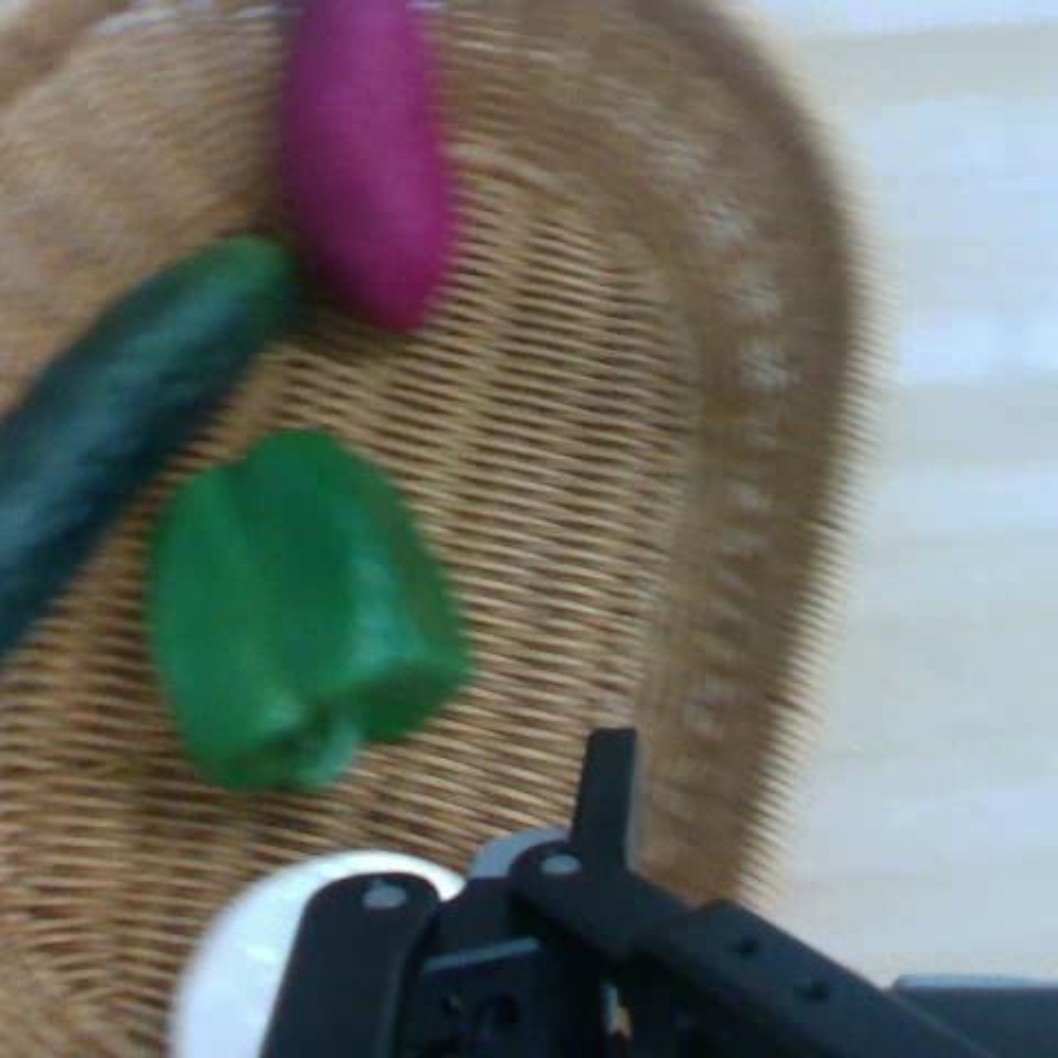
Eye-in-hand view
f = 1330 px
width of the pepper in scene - 7 cm
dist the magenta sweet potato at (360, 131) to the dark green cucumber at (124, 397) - 9 cm
